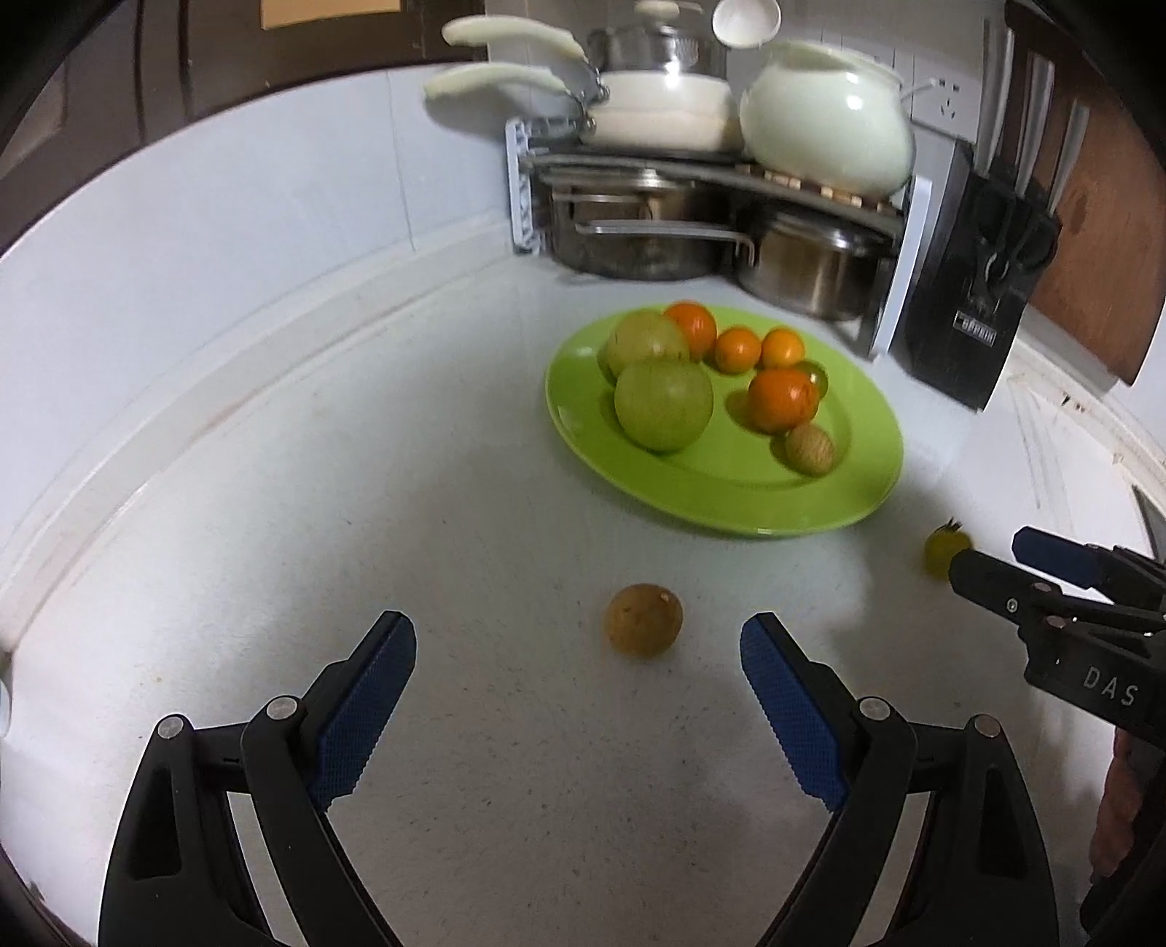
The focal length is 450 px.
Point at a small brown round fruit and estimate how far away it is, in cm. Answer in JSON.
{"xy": [645, 621], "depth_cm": 14.9}
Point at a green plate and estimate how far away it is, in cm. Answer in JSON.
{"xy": [728, 503], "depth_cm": 19.3}
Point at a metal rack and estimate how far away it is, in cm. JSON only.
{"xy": [699, 167], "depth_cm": 28.7}
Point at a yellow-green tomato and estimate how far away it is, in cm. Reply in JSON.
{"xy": [945, 550], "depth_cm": 16.2}
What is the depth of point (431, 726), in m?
0.144
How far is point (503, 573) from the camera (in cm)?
19.0
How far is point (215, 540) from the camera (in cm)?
20.1
